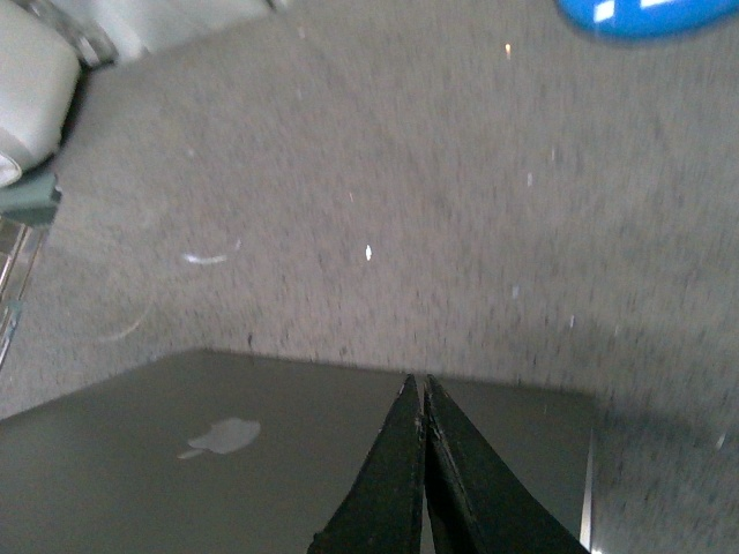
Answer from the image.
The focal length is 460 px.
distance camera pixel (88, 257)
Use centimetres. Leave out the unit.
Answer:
50.6
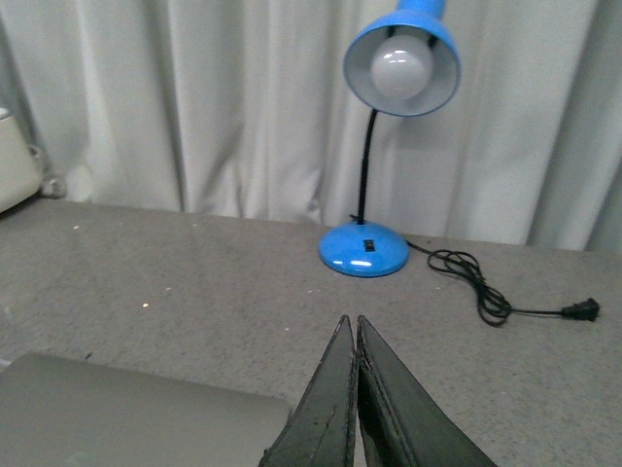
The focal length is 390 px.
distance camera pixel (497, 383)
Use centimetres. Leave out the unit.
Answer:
40.0
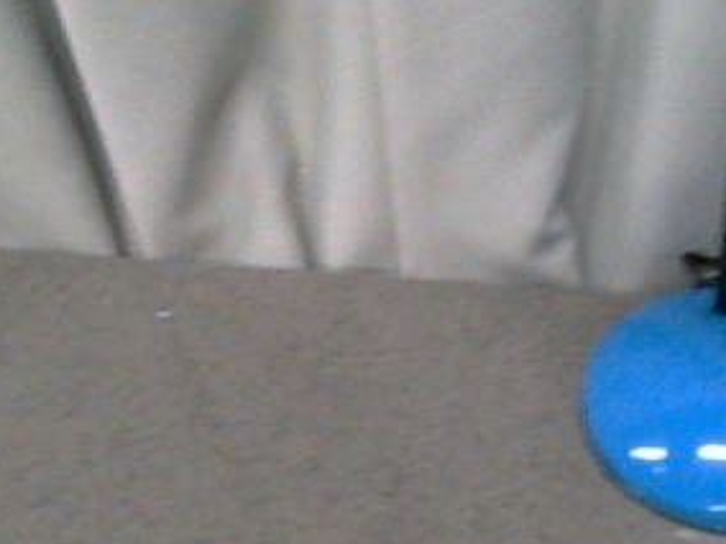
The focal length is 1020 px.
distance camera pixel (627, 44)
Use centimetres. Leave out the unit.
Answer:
45.0
